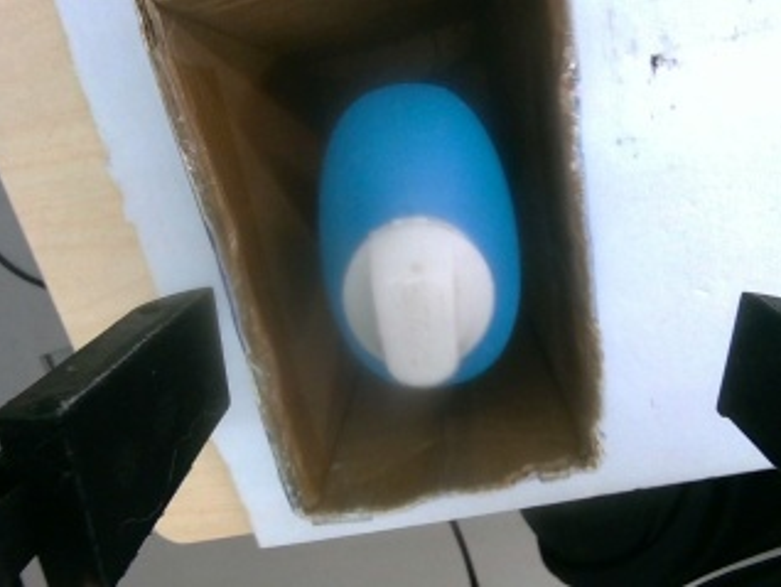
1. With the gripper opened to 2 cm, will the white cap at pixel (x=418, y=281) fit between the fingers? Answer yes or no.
No
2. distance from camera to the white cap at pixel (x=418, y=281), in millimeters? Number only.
106
